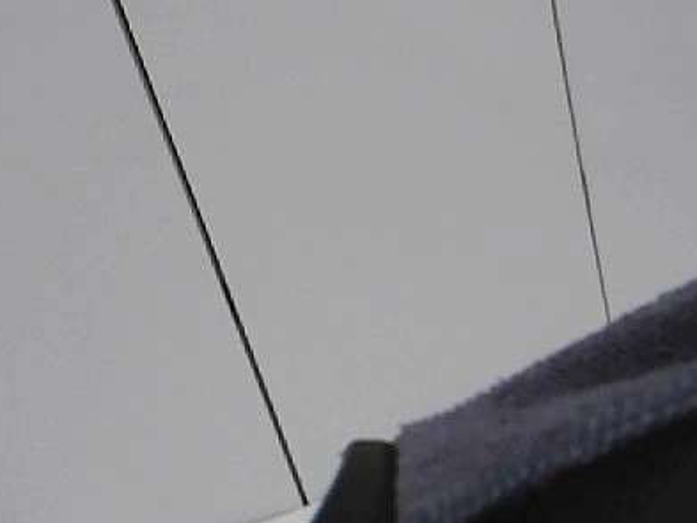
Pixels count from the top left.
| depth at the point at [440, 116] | 89.8 centimeters |
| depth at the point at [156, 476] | 96.1 centimeters |
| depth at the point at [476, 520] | 9.1 centimeters |
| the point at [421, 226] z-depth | 93.3 centimeters |
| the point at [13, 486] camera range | 93.1 centimeters |
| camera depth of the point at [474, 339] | 99.5 centimeters |
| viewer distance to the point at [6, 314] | 86.3 centimeters |
